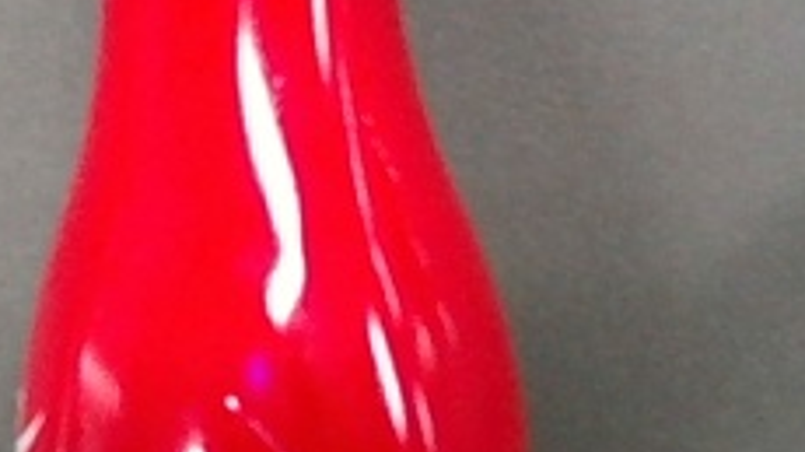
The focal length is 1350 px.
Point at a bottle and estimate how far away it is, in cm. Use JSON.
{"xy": [267, 429], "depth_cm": 10.9}
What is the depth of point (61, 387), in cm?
11.7
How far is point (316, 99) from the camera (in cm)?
11.3
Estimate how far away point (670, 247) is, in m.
0.16
